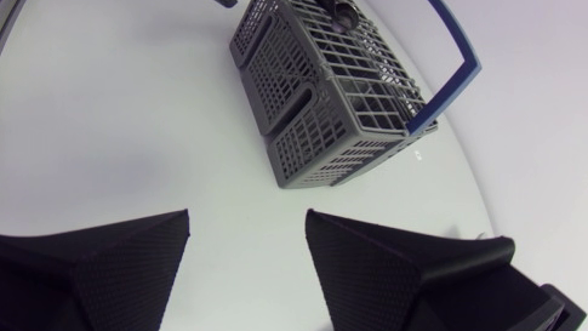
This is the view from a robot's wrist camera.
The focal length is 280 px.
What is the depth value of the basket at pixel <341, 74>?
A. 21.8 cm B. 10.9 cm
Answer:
A
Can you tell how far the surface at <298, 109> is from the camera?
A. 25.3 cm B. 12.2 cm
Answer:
A
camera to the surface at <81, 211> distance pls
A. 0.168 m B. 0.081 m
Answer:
A
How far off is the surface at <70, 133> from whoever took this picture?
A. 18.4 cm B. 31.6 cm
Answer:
A
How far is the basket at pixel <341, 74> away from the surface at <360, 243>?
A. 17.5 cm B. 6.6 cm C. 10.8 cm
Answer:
A
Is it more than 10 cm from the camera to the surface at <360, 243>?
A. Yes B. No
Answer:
B
